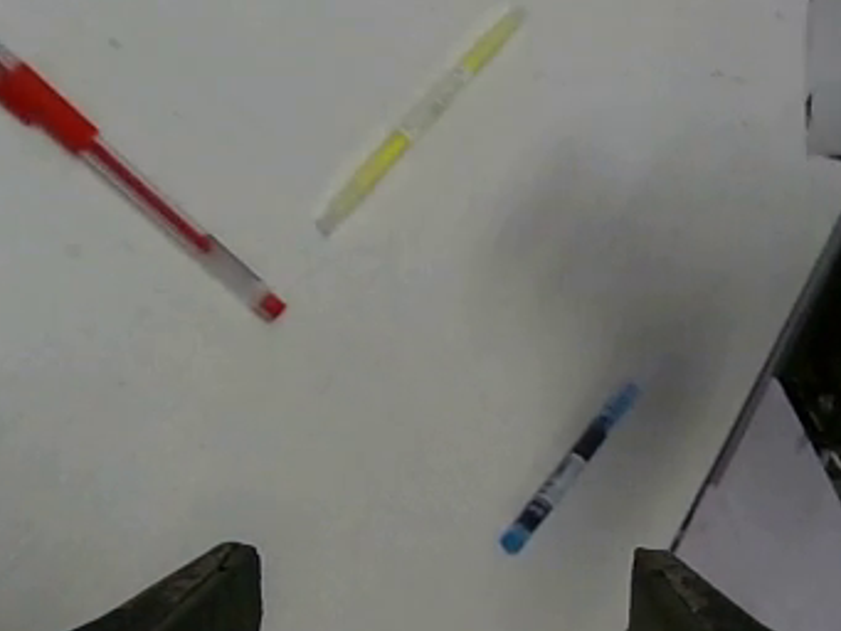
**how much further forward from fingertips to the red pen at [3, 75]
Measure in cm.**
~18.6 cm

**left or right of the gripper, the red pen?**
Left

